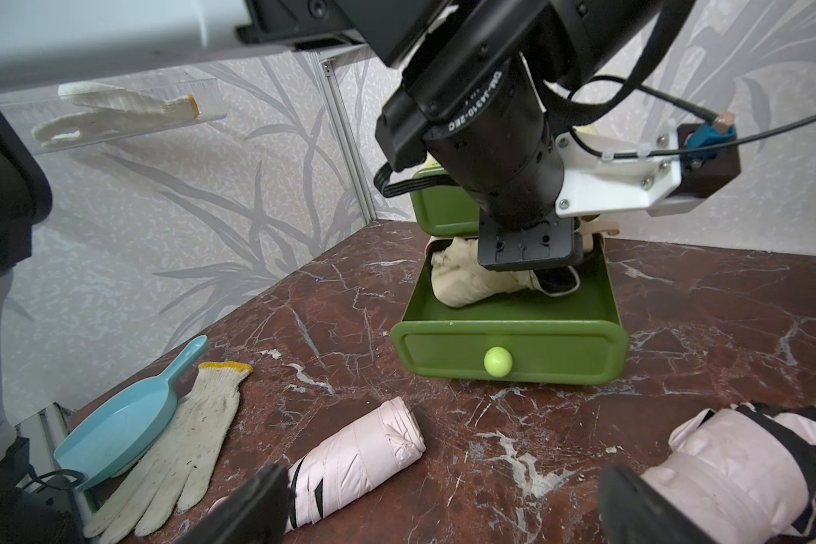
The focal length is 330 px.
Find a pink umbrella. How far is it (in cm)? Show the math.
Location: (361, 447)
Edges: (327, 438), (363, 494)
Apparent size = sqrt((363 - 327)^2 + (494 - 438)^2) = 67 px
Physical size ≈ 5.9 cm
Distance from the camera = focal length * physical size / apparent size = 330 * 5.9 / 67 = 29.1 cm
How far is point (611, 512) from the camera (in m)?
0.089
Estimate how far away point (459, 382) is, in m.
0.402
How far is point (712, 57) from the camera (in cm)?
44.4
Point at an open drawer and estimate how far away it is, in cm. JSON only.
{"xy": [542, 351], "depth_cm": 27.4}
